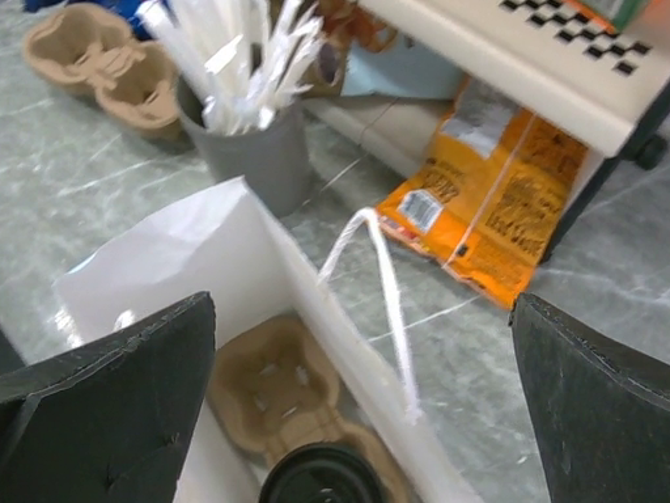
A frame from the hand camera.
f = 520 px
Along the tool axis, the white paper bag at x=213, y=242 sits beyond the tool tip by 11 centimetres.
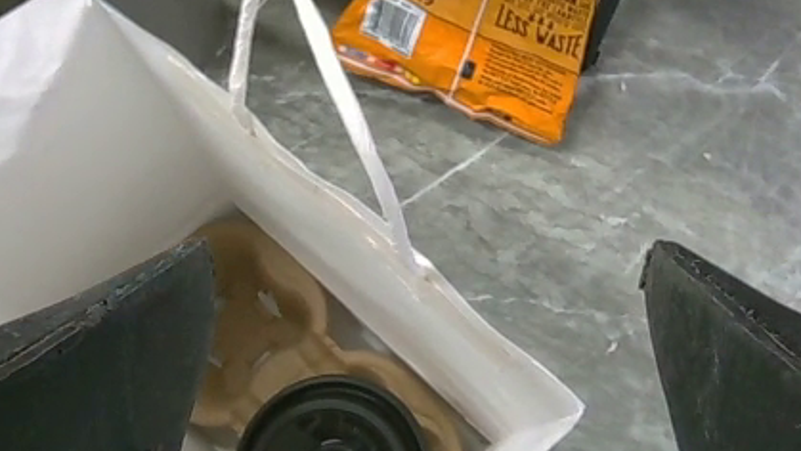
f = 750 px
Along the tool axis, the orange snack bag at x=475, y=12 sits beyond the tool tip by 31 centimetres.
